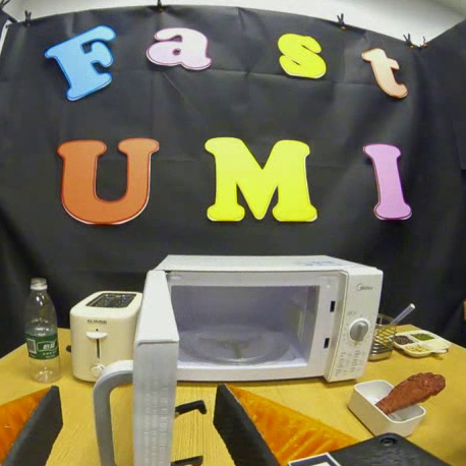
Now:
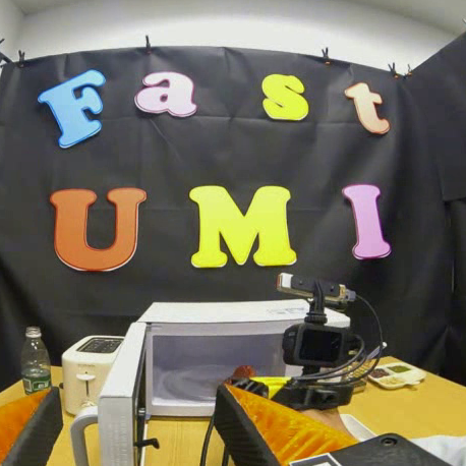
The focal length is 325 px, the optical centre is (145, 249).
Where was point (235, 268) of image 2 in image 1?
[253, 222]
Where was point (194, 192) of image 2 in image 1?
[210, 143]
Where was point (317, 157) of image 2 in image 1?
[337, 115]
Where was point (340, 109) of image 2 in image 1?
[357, 71]
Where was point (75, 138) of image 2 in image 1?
[84, 91]
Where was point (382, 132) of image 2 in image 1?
[400, 96]
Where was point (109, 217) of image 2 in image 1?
[120, 168]
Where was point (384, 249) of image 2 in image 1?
[405, 211]
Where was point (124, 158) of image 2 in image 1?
[135, 109]
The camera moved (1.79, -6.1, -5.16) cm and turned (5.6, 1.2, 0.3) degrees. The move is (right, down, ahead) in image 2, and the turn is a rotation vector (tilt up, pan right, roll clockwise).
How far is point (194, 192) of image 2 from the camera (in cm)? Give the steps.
Match in image 1: (210, 143)
Lens distortion: too large to triangulate
Depth ≈ 100.0 cm
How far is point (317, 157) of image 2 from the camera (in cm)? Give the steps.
Match in image 1: (337, 115)
Lens distortion: too large to triangulate
Depth ≈ 97.3 cm
